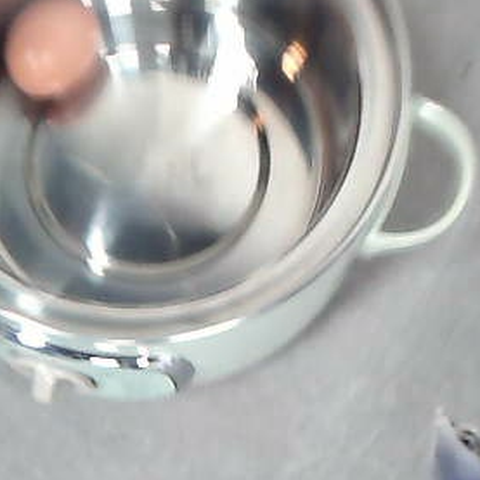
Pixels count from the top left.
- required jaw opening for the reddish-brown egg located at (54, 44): 0.055 m
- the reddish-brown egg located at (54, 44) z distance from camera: 0.397 m
